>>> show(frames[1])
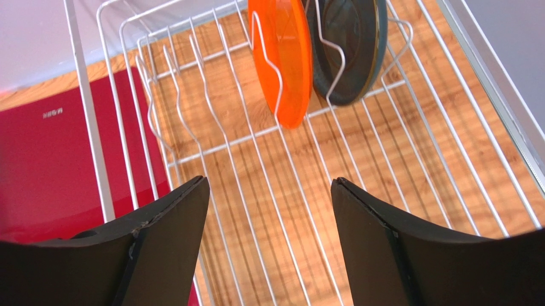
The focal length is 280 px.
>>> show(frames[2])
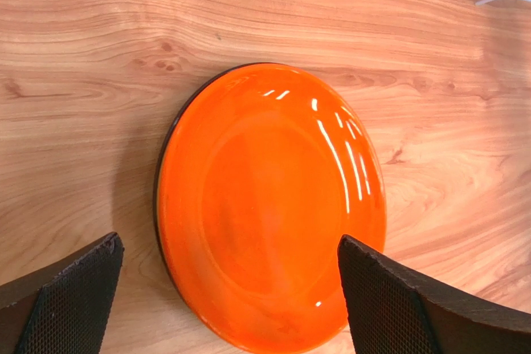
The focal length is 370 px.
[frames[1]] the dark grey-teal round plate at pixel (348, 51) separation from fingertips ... 6.1 inches
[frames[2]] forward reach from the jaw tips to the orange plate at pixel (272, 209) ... 1.9 inches
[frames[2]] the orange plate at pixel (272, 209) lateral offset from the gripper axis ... right: 0.9 inches
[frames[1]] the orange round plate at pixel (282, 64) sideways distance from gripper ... right: 0.5 inches
